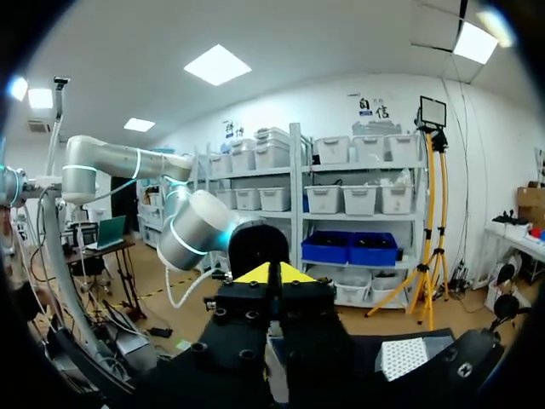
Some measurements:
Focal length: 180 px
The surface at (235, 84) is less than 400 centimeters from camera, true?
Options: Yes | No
Yes
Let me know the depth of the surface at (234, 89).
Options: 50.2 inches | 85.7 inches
85.7 inches
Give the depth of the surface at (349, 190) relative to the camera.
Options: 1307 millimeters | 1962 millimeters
1307 millimeters
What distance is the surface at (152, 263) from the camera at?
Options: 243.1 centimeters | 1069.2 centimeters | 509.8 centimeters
243.1 centimeters
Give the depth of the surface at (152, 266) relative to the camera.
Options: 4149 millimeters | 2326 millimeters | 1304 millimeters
2326 millimeters
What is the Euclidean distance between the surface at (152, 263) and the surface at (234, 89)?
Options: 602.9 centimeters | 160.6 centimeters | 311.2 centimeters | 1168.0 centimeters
311.2 centimeters
